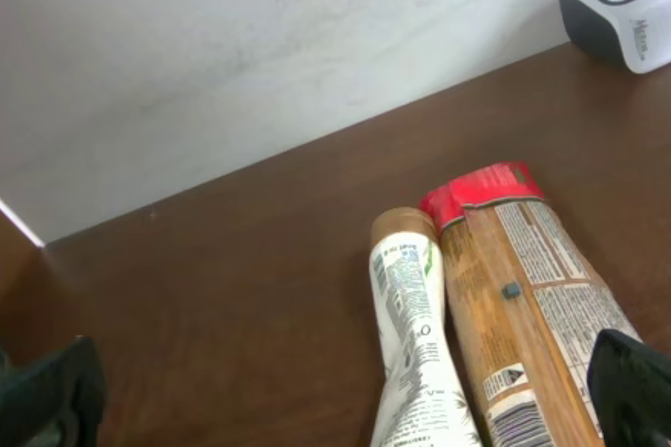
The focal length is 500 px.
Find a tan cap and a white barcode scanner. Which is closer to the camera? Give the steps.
Tan cap: at (403, 218), depth ≈ 32.8 cm
White barcode scanner: at (634, 6), depth ≈ 43.3 cm
Compare the depths: 32.8 < 43.3
Answer: tan cap
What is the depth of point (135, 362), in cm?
40.8
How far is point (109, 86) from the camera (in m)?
0.604
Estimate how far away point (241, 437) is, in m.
0.303
